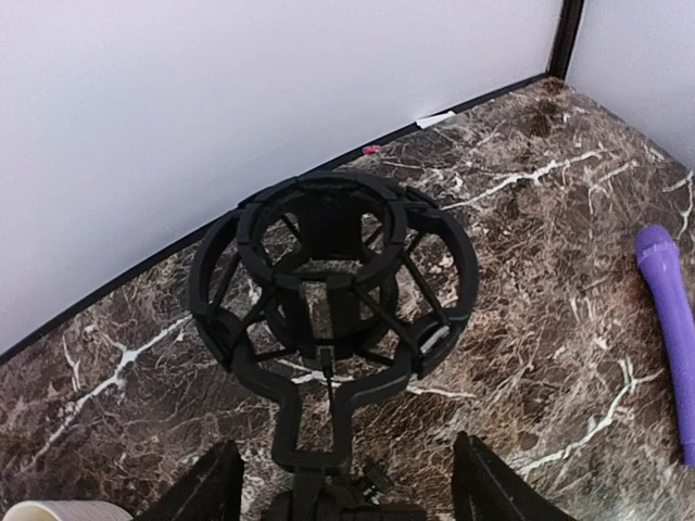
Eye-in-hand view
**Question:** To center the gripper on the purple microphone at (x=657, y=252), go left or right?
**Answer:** Right

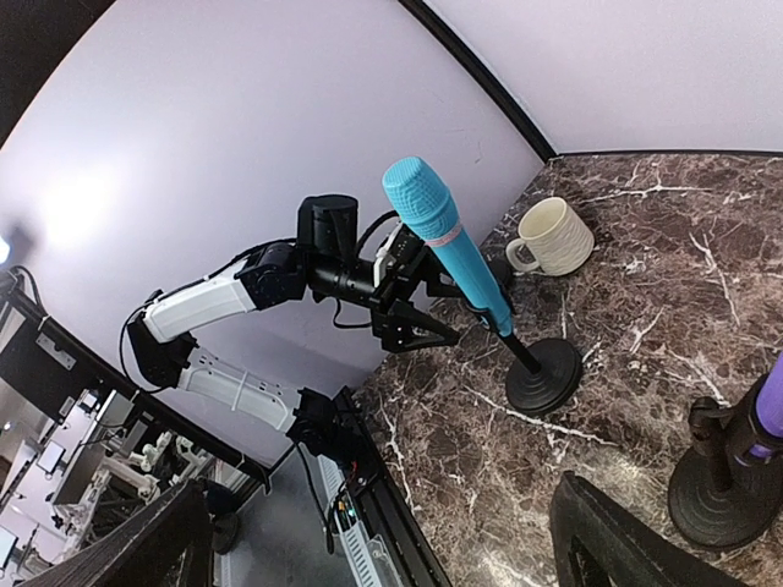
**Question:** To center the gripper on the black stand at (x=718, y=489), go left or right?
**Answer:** Right

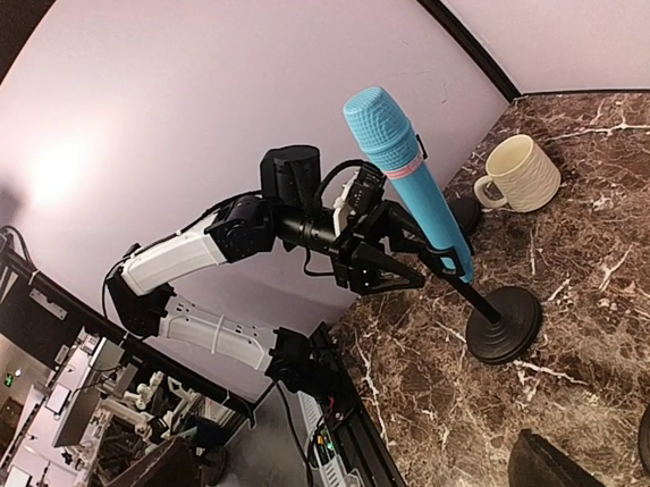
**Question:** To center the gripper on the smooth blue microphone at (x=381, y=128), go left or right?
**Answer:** Right

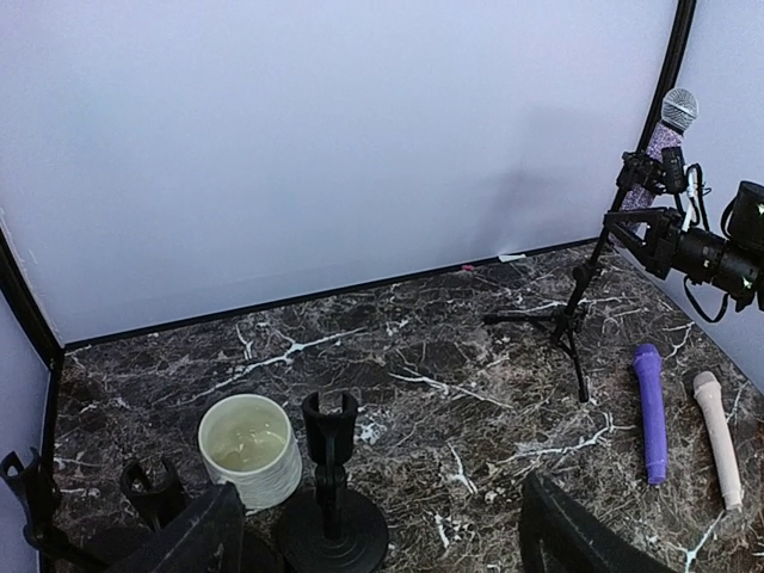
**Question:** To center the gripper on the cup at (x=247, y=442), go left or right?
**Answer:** Left

